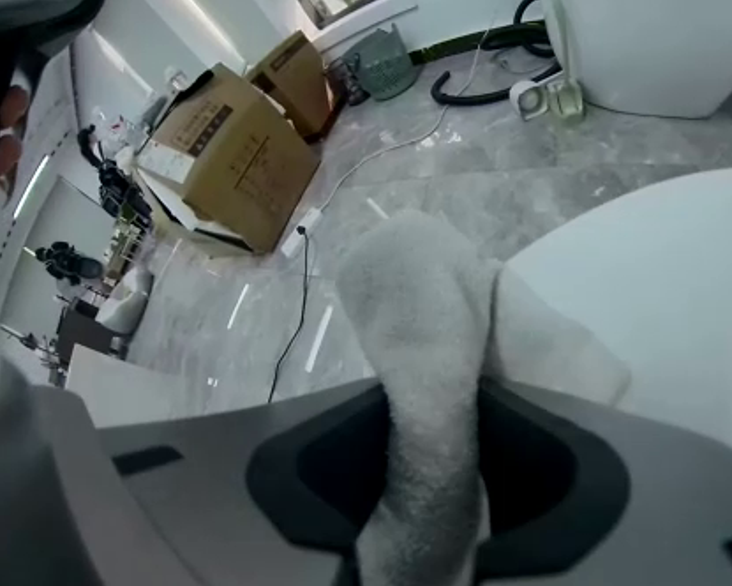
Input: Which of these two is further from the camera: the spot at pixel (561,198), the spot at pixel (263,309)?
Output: The spot at pixel (263,309)
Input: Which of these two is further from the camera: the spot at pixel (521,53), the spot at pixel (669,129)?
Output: The spot at pixel (521,53)
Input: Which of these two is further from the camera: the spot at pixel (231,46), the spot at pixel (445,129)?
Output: The spot at pixel (231,46)
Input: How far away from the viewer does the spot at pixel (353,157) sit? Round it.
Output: About 116 cm
